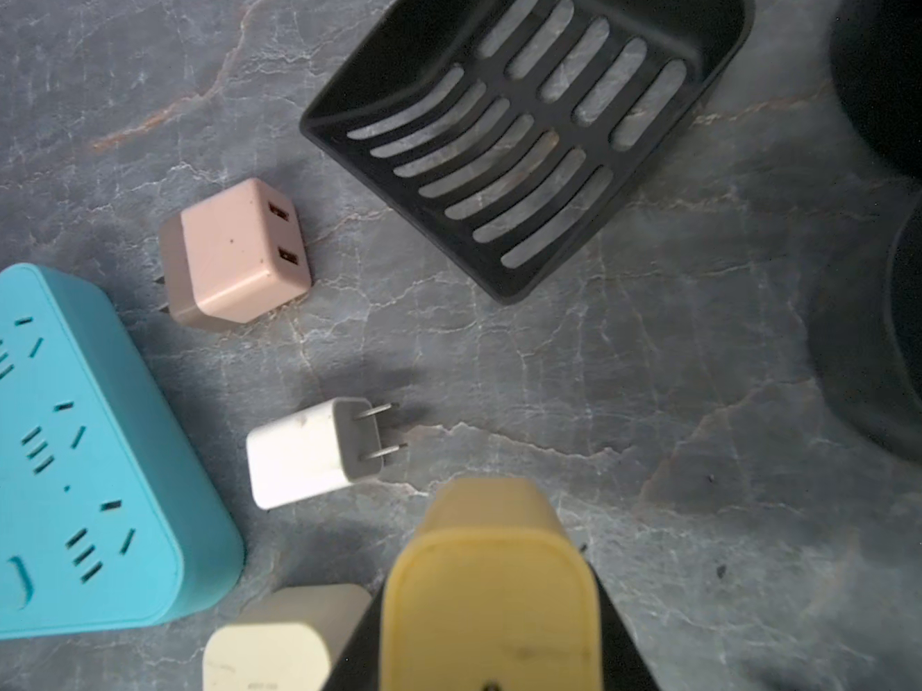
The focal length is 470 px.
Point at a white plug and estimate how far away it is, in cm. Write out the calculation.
Position in the image: (316, 450)
Edge pixels: (250, 471), (377, 430)
Apparent span = √((377 - 250)² + (471 - 430)²) = 133 px
Real span ≈ 4.3 cm
Depth = focal length · real span / apparent span = 470 · 4.3 / 133 = 15.2 cm
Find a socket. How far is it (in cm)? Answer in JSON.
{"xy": [52, 522], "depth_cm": 16.2}
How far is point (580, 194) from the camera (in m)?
0.159
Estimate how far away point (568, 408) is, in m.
0.153
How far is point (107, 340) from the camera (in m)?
0.193
